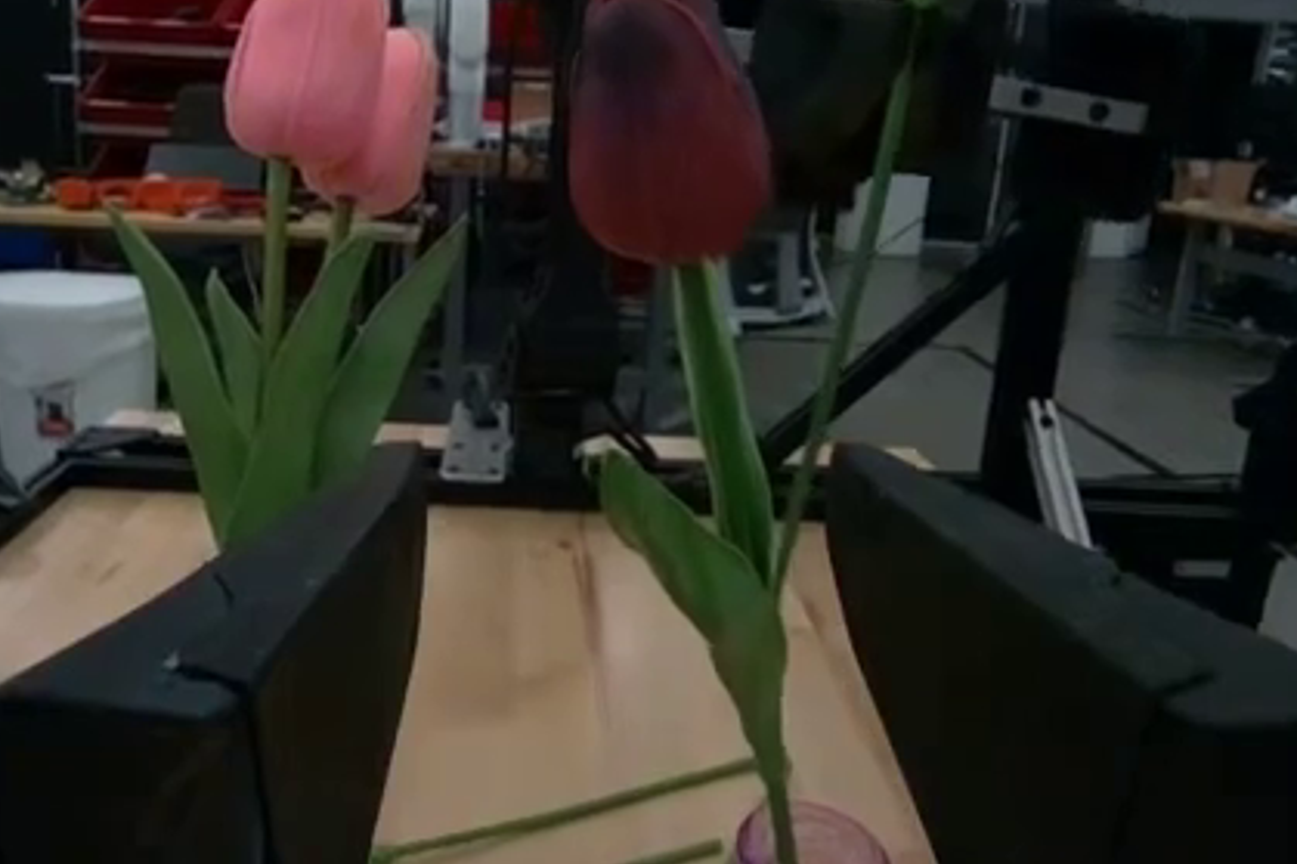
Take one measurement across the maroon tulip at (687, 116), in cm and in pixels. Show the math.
Actual size ≈ 3.0 cm
Edge pixels: (569, 125), (760, 111)
Size in the image = √((760 − 569)² + (125 − 111)²) = 192 px
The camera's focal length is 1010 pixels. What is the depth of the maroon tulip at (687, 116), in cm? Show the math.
Depth = focal length × actual size / size in the image = 1010 × 3.0 / 192 = 15.8 cm
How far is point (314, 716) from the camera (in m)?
0.068
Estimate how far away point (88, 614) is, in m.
0.586
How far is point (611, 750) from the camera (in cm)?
49.0
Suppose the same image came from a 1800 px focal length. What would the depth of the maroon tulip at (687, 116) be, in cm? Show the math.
Depth = focal length × actual size / size in the image = 1800 × 3.0 / 192 = 28.1 cm
